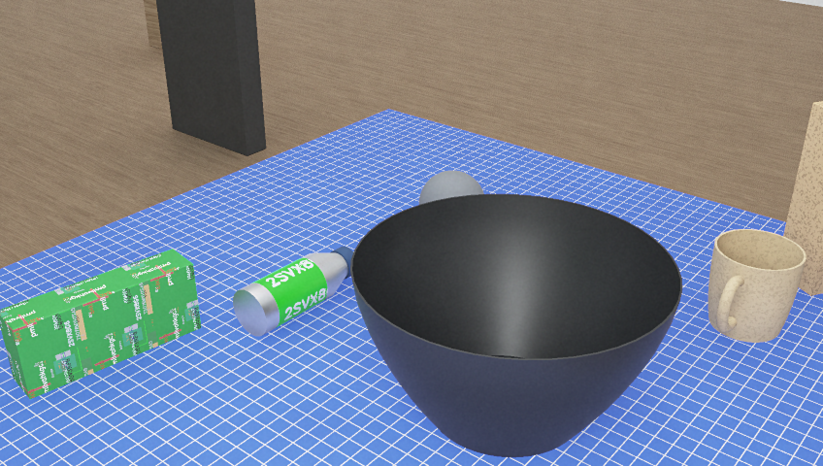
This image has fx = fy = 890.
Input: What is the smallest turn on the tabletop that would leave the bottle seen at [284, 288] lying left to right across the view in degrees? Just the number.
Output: 50
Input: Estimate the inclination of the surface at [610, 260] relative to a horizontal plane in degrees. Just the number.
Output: 72
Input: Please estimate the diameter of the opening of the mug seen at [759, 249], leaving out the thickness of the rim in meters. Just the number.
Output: 0.07
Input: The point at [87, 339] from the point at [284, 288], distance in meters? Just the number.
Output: 0.17
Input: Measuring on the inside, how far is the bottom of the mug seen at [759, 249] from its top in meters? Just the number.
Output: 0.07
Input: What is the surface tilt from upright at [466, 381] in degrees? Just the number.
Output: 16
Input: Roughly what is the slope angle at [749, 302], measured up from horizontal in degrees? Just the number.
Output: 87
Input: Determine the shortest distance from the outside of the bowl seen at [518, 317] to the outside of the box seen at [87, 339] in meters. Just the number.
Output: 0.17
